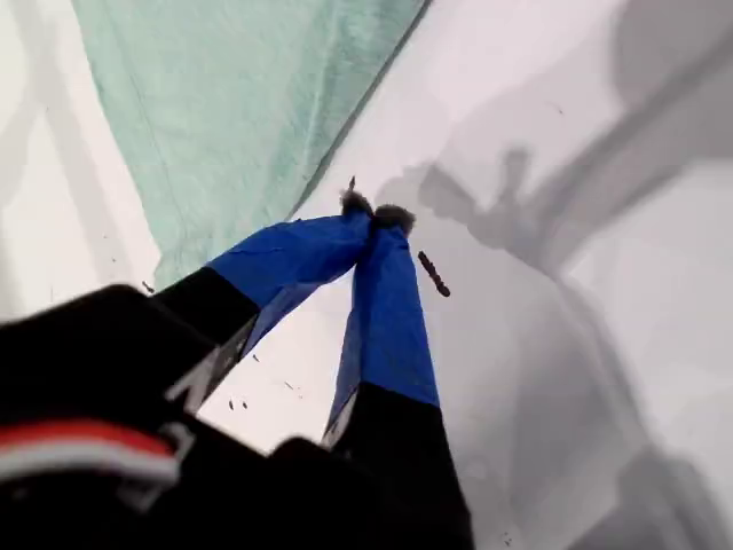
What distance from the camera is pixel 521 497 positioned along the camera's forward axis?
20.8 centimetres

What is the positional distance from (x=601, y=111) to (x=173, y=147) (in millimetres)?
222

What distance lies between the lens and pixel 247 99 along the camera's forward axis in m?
0.26

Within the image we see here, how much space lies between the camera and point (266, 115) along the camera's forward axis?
258 mm

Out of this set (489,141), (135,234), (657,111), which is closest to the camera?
(657,111)

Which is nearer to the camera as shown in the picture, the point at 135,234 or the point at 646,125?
the point at 646,125

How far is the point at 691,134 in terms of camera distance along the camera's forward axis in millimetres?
161

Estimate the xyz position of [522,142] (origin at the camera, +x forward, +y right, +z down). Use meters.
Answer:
(0.191, 0.054, -0.045)

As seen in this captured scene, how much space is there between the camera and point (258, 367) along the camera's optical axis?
0.29 metres

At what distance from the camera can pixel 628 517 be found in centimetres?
18.5

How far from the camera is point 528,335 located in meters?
0.20

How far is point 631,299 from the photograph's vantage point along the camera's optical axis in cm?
17.6

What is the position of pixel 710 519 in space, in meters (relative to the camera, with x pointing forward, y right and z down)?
(0.170, 0.105, 0.074)

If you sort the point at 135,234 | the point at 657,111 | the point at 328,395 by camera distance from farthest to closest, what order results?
the point at 135,234, the point at 328,395, the point at 657,111

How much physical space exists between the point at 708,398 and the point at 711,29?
0.342 ft

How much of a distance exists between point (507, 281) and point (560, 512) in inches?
3.29

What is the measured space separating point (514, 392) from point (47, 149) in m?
0.37

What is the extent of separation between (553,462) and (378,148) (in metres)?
0.14

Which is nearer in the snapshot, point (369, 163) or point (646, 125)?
point (646, 125)

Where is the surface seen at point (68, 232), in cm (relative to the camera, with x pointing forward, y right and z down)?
(40.4, -21.0, -3.1)

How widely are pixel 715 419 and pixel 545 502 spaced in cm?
6.5

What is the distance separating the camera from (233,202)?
0.929ft
